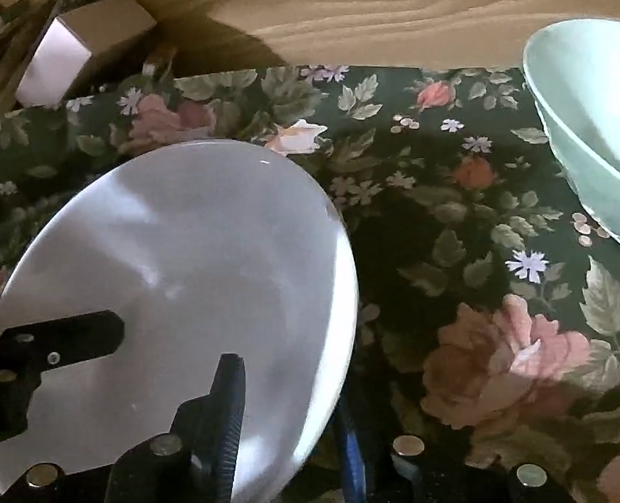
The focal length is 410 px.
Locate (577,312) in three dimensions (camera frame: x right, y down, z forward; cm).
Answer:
(9.4, 2.0, 11.9)

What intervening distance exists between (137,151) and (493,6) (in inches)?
8.32

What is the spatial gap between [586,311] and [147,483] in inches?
5.54

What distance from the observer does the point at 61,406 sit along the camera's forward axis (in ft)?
0.438

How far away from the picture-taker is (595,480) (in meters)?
0.088

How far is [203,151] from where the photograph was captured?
0.140 metres

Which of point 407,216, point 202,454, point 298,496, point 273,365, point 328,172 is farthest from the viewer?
point 328,172

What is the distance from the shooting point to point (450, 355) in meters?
0.127

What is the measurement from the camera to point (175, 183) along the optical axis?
150mm

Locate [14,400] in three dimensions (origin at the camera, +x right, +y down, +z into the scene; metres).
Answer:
(-0.082, 0.041, 0.086)

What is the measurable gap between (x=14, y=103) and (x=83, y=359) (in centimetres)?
16.7

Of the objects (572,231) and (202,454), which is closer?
(202,454)

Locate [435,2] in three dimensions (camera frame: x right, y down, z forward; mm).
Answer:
(70, -136, 185)

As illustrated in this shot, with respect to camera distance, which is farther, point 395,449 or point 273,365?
point 273,365

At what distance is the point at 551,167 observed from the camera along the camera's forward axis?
0.527ft

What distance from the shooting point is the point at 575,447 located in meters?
0.097

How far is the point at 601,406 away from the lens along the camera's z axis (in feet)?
0.328

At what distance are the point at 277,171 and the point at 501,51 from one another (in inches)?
6.51

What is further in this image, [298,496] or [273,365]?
[273,365]

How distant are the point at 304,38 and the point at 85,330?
0.653ft

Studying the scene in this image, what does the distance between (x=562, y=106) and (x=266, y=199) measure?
0.131m

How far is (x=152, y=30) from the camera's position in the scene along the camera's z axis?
0.220 m

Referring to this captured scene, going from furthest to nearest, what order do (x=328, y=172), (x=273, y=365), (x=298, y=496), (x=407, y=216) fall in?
(x=328, y=172)
(x=407, y=216)
(x=273, y=365)
(x=298, y=496)
